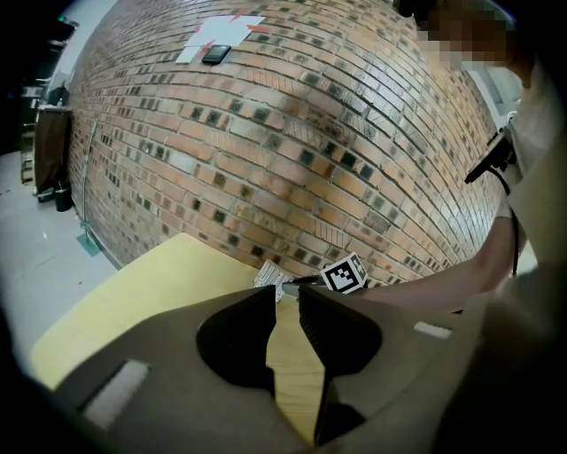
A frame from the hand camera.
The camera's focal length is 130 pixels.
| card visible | yes |
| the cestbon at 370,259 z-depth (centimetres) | cestbon not visible |
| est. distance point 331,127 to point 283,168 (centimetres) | 20 |
